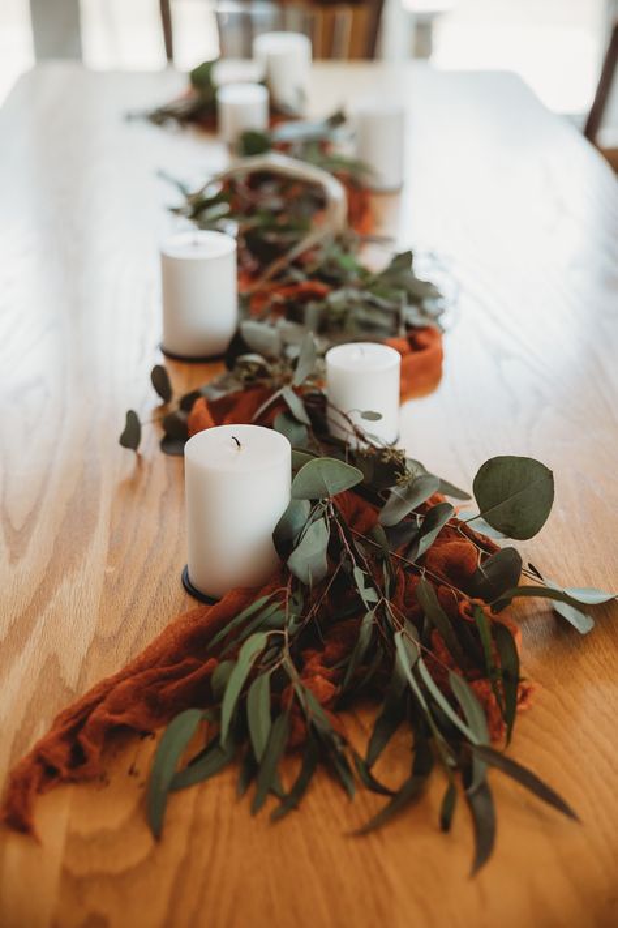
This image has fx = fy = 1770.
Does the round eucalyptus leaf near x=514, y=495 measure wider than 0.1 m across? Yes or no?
No
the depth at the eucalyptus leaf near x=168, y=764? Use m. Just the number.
1.1
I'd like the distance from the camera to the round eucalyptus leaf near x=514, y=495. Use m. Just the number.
1.3
